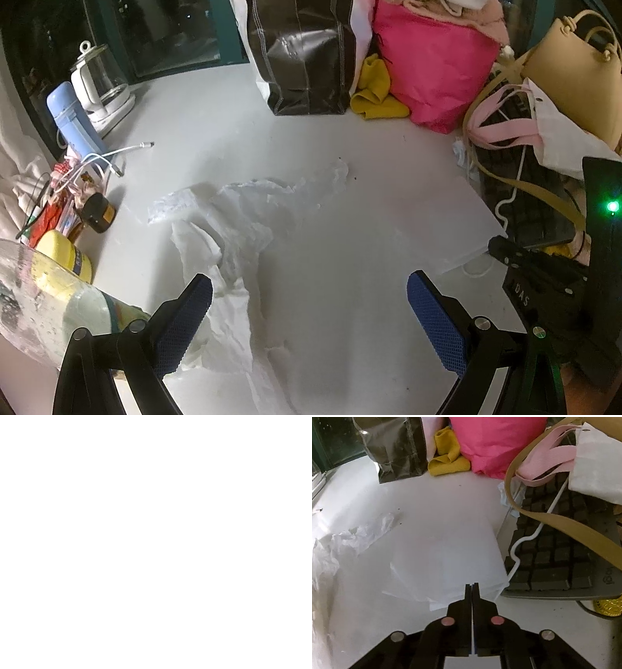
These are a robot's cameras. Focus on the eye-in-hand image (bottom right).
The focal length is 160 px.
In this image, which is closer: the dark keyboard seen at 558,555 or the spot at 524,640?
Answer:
The spot at 524,640.
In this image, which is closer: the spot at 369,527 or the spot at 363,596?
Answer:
The spot at 363,596.
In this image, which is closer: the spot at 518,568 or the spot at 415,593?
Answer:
The spot at 518,568.
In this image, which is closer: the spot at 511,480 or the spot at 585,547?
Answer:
The spot at 585,547.
